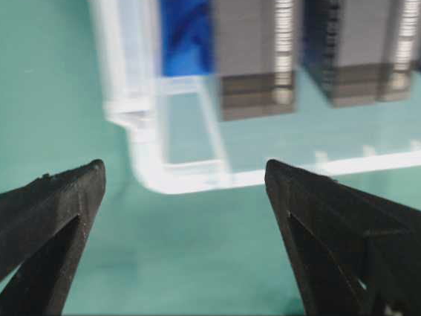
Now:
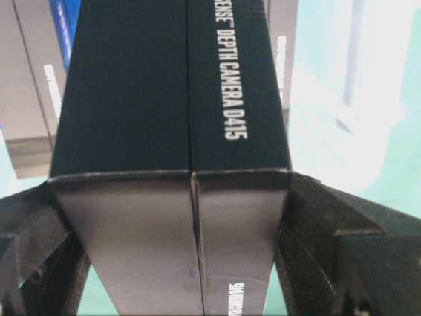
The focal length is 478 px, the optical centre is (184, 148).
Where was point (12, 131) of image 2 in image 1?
[228, 66]
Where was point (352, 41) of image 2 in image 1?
out of view
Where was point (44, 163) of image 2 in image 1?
[253, 105]
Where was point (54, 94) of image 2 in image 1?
[281, 25]
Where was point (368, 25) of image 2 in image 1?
out of view
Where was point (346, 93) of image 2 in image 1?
out of view
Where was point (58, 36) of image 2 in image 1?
out of view
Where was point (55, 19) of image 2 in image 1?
out of view
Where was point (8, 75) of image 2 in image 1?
[238, 1]
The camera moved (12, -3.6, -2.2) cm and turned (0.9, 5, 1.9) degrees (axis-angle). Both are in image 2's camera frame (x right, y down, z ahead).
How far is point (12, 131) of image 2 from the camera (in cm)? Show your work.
Same point in image 1: (228, 66)
Lens distortion: small
Without the rotation = (228, 66) rotated by (-0.9, -5, -1.9) degrees = (184, 73)
Disparity in x = 184 - 12 = 172 px
Pixels from centre = 184 - 184 = 0 px
Depth = (focal length * move right - pixels from centre * move ahead) / disparity = (478 * 12 - 0 * (-2.2)) / 172 = (5736 - 0) / 172 = 5736 / 172 = 33.3 cm
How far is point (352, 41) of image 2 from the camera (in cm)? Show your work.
Same point in image 1: out of view, so can't triangulate
Depth by eye ~ 38.6 cm
